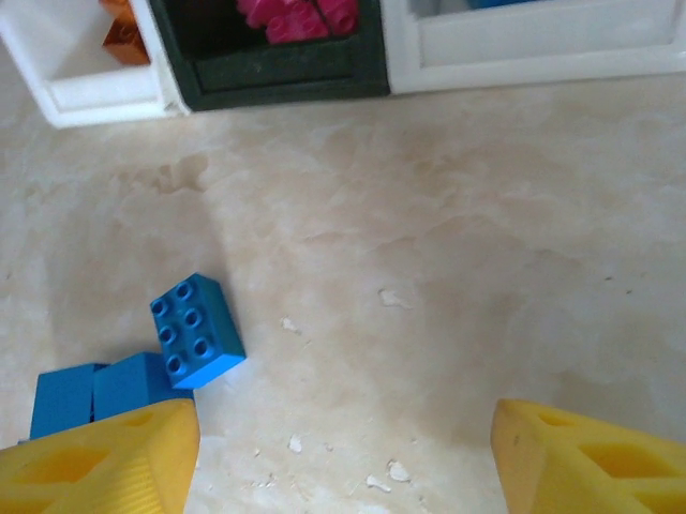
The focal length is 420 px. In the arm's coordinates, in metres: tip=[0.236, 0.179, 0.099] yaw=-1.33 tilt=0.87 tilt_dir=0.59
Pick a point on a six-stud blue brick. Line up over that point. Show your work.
Six-stud blue brick: pixel (196, 330)
Going straight down, the gripper lands at: (427, 417)
Offset right in the picture ≈ -0.104 m
Offset up in the picture ≈ 0.040 m
Picture right, in the arm's axes = (cos(yaw), sin(yaw)) = (cos(-1.33), sin(-1.33)) = (0.238, -0.971)
Picture up, in the arm's axes = (-sin(yaw), cos(yaw)) = (0.971, 0.238)
Move = offset right × picture right + offset up × picture up = -0.104 × (0.238, -0.971) + 0.040 × (0.971, 0.238) = (0.014, 0.111) m
Target = tip + move = (0.236, 0.179) + (0.014, 0.111) = (0.250, 0.290) m
Distance to move = √(0.014² + 0.111²) = 0.112 m
Lined up to begin with (within 0.02 m)? 0.112 ≥ 0.02, so no
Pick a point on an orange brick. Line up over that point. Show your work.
Orange brick: pixel (123, 38)
Going straight down, the gripper lands at: (427, 417)
Offset right in the picture ≈ -0.190 m
Offset up in the picture ≈ 0.252 m
Picture right, in the arm's axes = (cos(yaw), sin(yaw)) = (cos(-1.33), sin(-1.33)) = (0.238, -0.971)
Picture up, in the arm's axes = (-sin(yaw), cos(yaw)) = (0.971, 0.238)
Move = offset right × picture right + offset up × picture up = -0.190 × (0.238, -0.971) + 0.252 × (0.971, 0.238) = (0.199, 0.244) m
Target = tip + move = (0.236, 0.179) + (0.199, 0.244) = (0.435, 0.423) m
Distance to move = √(0.199² + 0.244²) = 0.315 m
Lined up to begin with (within 0.02 m)? 0.315 ≥ 0.02, so no
